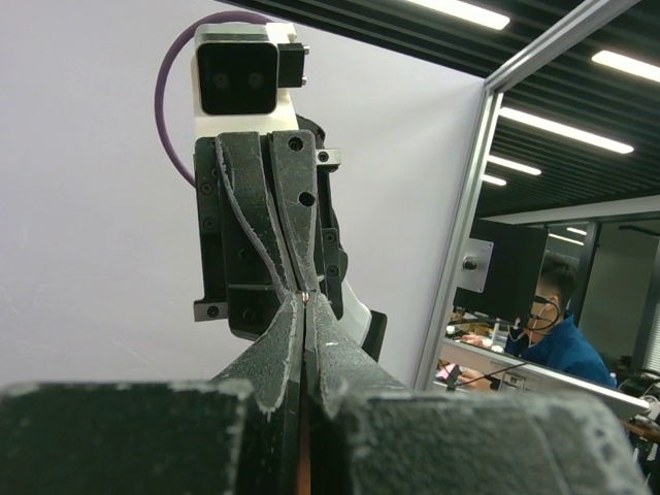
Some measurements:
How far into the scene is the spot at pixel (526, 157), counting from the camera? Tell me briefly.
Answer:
Somewhere near 4131 millimeters.
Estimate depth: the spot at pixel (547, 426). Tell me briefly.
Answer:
Close to 32 millimeters.
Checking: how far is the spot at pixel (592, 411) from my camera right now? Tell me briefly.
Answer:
Around 33 millimeters.
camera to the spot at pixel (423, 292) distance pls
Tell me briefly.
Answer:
Its depth is about 865 millimeters.
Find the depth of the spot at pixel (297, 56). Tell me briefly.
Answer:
It's about 236 millimeters away.
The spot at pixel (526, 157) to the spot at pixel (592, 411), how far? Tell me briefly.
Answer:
Roughly 4542 millimeters in a straight line.
